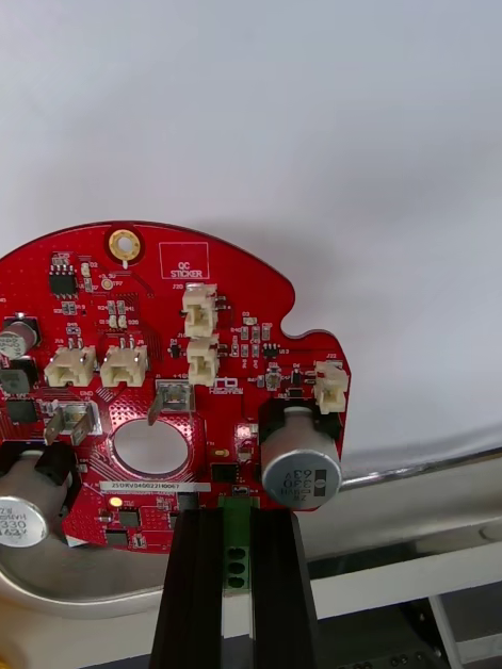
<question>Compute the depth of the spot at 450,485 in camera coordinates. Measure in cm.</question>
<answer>about 15.6 centimeters</answer>
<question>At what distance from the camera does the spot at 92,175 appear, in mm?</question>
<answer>about 108 millimeters</answer>
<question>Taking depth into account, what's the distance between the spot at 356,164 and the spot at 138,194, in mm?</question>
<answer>about 61 millimeters</answer>
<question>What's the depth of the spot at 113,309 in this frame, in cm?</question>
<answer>about 8.9 centimeters</answer>
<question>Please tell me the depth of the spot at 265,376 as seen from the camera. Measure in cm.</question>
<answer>about 9.7 centimeters</answer>
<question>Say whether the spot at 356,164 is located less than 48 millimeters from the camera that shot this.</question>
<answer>nope</answer>
